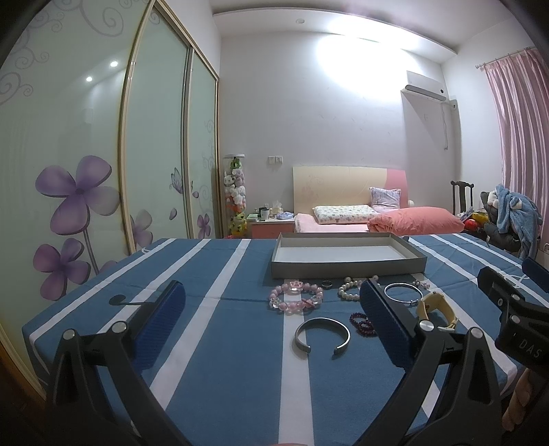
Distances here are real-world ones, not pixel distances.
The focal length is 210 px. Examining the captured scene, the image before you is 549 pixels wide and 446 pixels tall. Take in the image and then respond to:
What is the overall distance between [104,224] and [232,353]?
86.1cm

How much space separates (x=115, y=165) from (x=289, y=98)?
7.008ft

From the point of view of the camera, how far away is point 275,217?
2258 millimetres

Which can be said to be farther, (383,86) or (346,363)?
(383,86)

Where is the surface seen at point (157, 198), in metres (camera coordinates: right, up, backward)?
(-0.755, 0.162, -1.210)

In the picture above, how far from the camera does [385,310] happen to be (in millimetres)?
76

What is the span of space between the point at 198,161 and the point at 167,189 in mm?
599

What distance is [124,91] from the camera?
27.16 inches

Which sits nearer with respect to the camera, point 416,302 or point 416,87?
point 416,302

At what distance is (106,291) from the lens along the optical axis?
0.300 meters

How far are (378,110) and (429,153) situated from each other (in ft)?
3.095

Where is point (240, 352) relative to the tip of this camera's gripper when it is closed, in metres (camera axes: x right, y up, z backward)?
(-0.038, -0.112, -0.076)

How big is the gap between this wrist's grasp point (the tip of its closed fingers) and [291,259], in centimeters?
35.1

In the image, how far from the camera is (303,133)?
230.8 cm

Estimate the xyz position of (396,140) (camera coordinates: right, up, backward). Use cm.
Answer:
(158.2, 108.3, -224.0)

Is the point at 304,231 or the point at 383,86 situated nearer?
the point at 304,231

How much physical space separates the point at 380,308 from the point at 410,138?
9.904ft

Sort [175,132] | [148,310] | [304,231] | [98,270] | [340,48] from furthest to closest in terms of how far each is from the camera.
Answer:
1. [340,48]
2. [304,231]
3. [175,132]
4. [98,270]
5. [148,310]

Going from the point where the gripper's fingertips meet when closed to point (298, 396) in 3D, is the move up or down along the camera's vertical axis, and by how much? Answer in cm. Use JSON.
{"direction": "down", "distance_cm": 12.5}

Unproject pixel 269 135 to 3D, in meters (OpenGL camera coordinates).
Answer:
(-0.057, 1.045, -2.329)

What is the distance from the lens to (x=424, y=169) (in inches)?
89.71

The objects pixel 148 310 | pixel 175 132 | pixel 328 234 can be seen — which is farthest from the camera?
pixel 175 132

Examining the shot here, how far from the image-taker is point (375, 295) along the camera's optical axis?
87 millimetres

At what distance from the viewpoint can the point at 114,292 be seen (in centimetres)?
30.3

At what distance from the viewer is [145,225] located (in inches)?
42.47

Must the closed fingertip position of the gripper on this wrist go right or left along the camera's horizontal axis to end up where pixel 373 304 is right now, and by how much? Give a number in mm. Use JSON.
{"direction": "right", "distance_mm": 48}

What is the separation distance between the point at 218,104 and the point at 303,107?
3.448 feet
